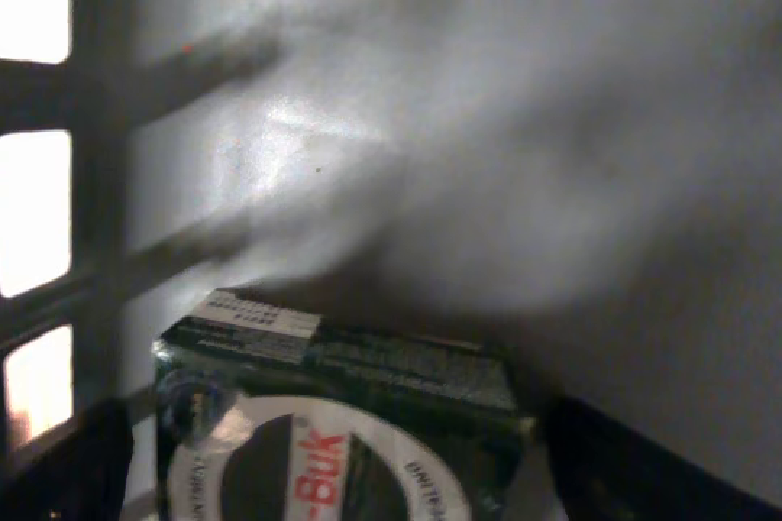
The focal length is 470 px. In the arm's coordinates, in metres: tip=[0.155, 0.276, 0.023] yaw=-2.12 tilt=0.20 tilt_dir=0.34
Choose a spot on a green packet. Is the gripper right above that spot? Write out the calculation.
Green packet: pixel (330, 420)
Where the gripper would land: (331, 427)
Error right in the image ≈ 0.002 m
Error up in the image ≈ 0.013 m
Image right, in the arm's axes = (cos(yaw), sin(yaw)) = (cos(-2.12), sin(-2.12)) = (-0.522, -0.853)
Image up, in the arm's axes = (-sin(yaw), cos(yaw)) = (0.853, -0.522)
Move = error right * image right + error up * image up = 0.002 * (-0.522, -0.853) + 0.013 * (0.853, -0.522) = (0.010, -0.008) m
Goal = tip + move = (0.155, 0.276) + (0.010, -0.008) = (0.165, 0.268) m
Length of the move = sqrt(0.010^2 + (-0.008)^2) = 0.013 m
Lined up (within 0.02 m)? 0.013 < 0.02, so yes
